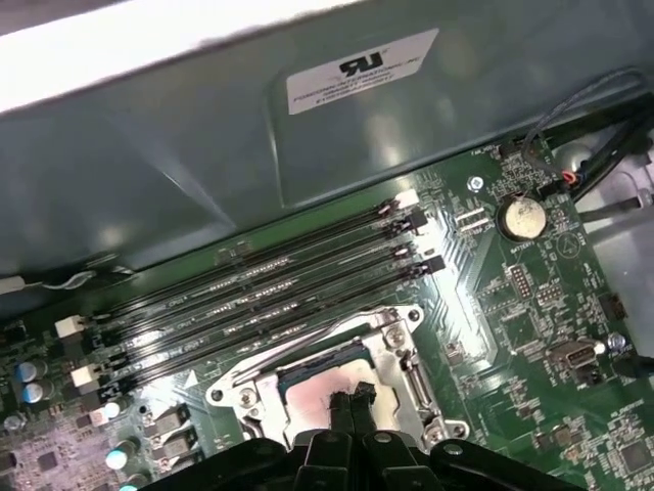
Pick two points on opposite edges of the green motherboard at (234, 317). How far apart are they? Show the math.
True size ≈ 27.7 cm
Opposite edges: (21, 318), (624, 316)
Size in the image = √((624 − 21)² + (318 − 316)²) = 603 px
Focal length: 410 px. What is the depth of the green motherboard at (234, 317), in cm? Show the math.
Distance from the camera = focal length × true size / size in the image = 410 × 27.7 / 603 = 18.8 cm
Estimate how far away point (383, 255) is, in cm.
18.7
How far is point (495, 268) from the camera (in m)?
0.194
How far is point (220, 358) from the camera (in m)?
0.180
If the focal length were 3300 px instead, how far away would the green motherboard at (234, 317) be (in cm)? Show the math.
Distance from the camera = focal length × true size / size in the image = 3300 × 27.7 / 603 = 151.6 cm
